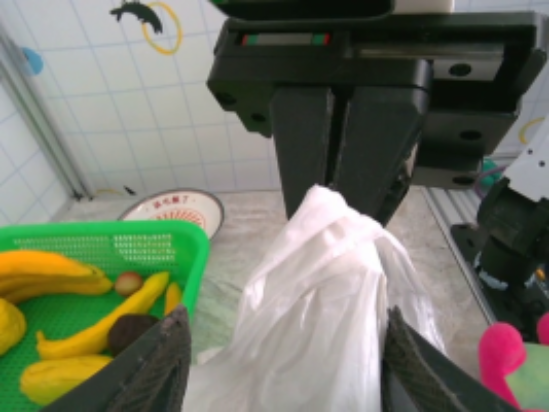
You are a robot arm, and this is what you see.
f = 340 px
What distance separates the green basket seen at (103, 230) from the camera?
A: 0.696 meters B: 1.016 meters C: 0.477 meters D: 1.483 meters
C: 0.477 meters
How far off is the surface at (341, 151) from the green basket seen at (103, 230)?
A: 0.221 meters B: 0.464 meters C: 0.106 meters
B: 0.464 meters
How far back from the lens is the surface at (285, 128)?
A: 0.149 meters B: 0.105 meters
B: 0.105 meters
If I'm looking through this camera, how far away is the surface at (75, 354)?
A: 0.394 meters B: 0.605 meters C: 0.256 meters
A: 0.394 meters
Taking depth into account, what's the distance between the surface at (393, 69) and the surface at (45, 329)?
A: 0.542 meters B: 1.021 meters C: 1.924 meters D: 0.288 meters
A: 0.542 meters
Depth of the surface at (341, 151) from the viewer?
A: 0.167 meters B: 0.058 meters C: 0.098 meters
C: 0.098 meters
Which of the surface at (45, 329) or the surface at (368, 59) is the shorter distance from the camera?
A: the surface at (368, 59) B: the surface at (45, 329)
A: the surface at (368, 59)
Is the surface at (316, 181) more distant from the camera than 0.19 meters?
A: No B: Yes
A: No
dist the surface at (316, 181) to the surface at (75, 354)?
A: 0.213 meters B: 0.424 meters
B: 0.424 meters
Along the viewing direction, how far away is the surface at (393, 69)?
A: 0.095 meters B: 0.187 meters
A: 0.095 meters
